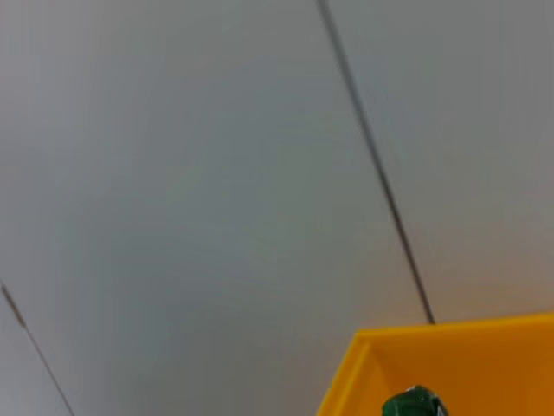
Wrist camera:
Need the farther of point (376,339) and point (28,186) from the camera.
point (28,186)

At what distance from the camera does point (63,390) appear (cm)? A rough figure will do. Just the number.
55

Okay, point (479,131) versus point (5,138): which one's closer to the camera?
point (479,131)

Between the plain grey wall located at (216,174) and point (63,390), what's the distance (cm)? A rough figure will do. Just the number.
33

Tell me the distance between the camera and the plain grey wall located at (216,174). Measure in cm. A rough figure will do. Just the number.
38

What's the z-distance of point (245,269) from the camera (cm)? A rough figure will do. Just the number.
40

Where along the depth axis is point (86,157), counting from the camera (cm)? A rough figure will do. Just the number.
42

